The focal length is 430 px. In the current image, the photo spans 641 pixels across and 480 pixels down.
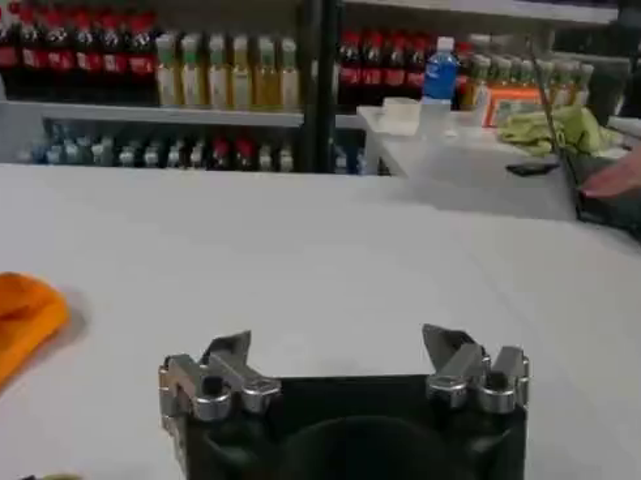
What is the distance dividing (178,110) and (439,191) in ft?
3.034

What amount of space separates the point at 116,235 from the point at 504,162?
27.37 inches

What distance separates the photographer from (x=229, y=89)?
1315 mm

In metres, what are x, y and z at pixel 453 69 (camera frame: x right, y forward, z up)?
(0.268, 0.867, 0.342)

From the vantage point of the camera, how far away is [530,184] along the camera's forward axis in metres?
0.720

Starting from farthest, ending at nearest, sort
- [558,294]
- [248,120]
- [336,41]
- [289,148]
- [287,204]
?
[289,148] > [248,120] > [336,41] > [287,204] > [558,294]

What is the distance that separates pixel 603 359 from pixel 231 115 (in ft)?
3.906

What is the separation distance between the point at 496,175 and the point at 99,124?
1304mm

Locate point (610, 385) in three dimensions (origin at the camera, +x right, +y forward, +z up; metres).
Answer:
(0.218, 0.315, -0.109)

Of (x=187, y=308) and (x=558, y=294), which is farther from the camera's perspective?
(x=558, y=294)

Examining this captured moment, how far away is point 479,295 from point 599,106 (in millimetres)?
1355

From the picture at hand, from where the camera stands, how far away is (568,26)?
1542 mm

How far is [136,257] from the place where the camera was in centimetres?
43.9

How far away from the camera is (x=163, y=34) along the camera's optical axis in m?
1.308

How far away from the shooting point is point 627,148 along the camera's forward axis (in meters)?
1.004

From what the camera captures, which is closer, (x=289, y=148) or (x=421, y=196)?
(x=421, y=196)

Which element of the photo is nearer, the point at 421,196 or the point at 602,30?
the point at 421,196

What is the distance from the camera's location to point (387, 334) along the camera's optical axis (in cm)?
35.5

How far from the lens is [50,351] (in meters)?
0.317

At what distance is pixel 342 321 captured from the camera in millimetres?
366

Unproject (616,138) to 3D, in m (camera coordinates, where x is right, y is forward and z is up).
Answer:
(0.683, 0.977, 0.233)

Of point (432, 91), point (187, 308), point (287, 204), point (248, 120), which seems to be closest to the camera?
point (187, 308)

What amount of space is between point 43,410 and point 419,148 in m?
0.773
